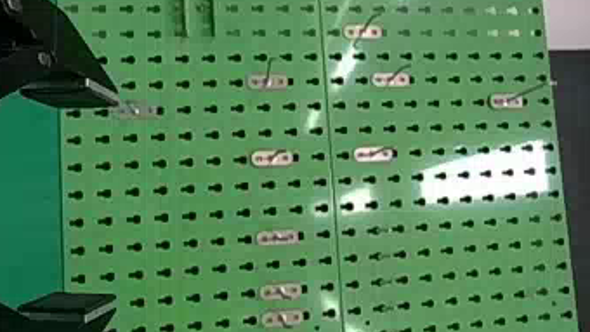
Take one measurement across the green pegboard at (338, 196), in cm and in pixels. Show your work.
Physical size: about 110.2 cm
Edges: (63, 196), (561, 196)
Apparent size = 561 - 63 = 498 px
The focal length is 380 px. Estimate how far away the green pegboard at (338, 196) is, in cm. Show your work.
Distance from the camera = focal length * physical size / apparent size = 380 * 110.2 / 498 = 84.1 cm
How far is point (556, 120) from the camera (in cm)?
94.4
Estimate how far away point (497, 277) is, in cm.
84.0
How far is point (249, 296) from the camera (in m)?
0.79
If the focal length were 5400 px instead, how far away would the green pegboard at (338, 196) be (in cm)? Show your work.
Distance from the camera = focal length * physical size / apparent size = 5400 * 110.2 / 498 = 1194.9 cm
